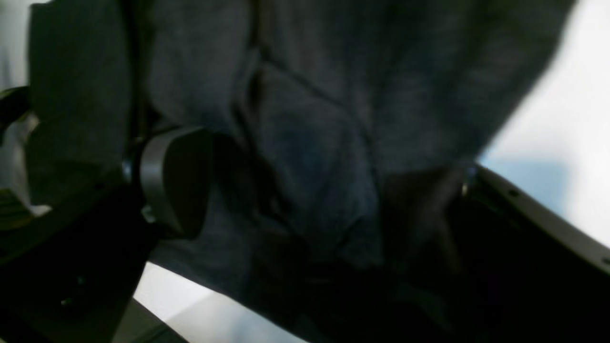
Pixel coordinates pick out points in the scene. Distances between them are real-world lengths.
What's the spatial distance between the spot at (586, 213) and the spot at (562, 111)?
roughly 0.037 meters
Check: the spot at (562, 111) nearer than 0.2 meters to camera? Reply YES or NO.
YES
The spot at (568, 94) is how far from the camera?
roughly 0.089 meters
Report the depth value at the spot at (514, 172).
roughly 0.098 meters
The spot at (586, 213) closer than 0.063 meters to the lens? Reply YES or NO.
NO
